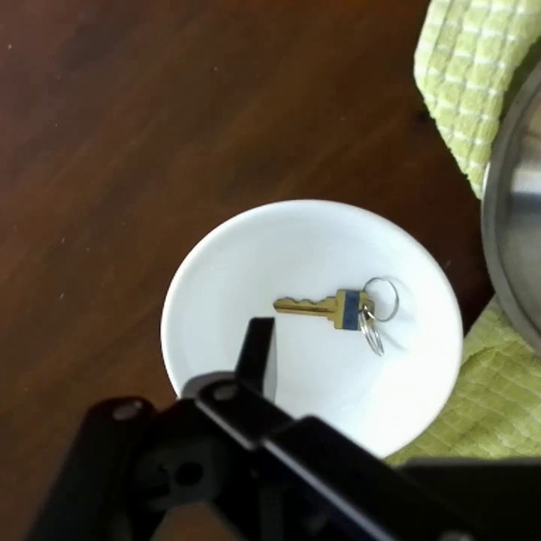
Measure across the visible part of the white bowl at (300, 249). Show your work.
True size: about 12.9 cm
Edge pixels: (176, 272), (460, 360)
Apparent size = sqrt((460 - 176)^2 + (360 - 272)^2) = 297 px
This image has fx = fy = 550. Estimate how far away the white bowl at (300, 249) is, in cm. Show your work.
Depth = focal length * true size / apparent size = 550 * 12.9 / 297 = 23.9 cm
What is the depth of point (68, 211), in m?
0.27
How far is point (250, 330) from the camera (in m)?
0.14
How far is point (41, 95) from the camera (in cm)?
24.9
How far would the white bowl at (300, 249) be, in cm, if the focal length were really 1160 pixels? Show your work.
Depth = focal length * true size / apparent size = 1160 * 12.9 / 297 = 50.4 cm
